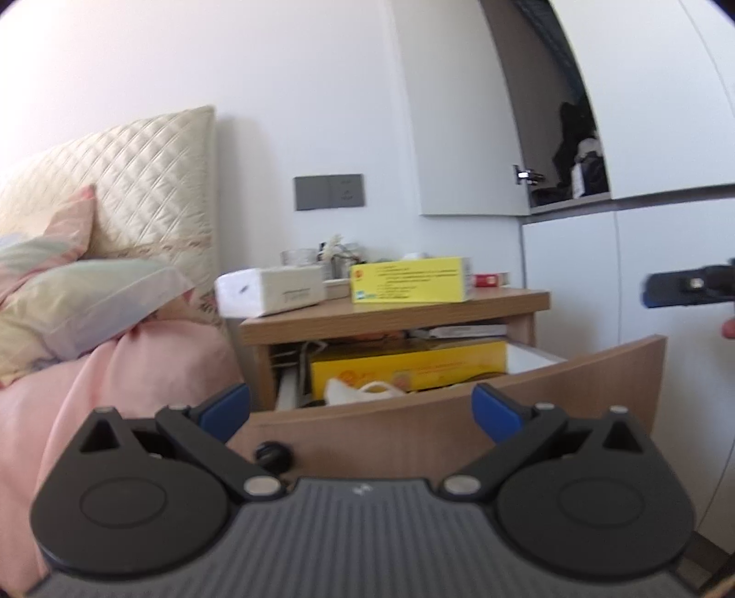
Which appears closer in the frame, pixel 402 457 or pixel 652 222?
pixel 402 457

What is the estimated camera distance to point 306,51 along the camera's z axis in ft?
2.434

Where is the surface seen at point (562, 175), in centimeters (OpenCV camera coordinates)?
(62.3, -40.8, 88.3)

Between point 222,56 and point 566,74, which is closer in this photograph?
point 222,56

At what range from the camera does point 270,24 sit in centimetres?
70.5

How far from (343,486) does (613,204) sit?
805 mm

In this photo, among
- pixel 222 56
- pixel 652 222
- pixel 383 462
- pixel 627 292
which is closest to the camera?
pixel 383 462

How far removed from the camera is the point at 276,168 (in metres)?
0.768

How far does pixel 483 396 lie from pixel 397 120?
2.876 ft

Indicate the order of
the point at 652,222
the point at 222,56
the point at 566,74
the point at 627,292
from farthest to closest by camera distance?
1. the point at 566,74
2. the point at 222,56
3. the point at 627,292
4. the point at 652,222

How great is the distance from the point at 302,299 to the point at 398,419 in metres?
0.300

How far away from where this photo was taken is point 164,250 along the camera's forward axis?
1.952ft

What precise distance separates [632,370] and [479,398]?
0.663ft

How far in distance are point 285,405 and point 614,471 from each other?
12.50 inches

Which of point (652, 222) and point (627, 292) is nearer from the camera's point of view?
point (652, 222)

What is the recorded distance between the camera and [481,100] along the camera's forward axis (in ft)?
2.731

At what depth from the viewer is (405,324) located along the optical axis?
15.15 inches

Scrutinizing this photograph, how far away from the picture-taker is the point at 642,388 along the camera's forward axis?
0.223 m

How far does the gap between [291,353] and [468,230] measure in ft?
2.146

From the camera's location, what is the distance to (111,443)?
0.233 ft

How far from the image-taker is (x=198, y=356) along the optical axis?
431mm

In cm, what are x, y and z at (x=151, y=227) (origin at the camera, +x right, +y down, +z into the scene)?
(-43.8, -16.0, 58.6)

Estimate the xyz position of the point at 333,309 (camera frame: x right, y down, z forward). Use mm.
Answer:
(-40, 4, 423)
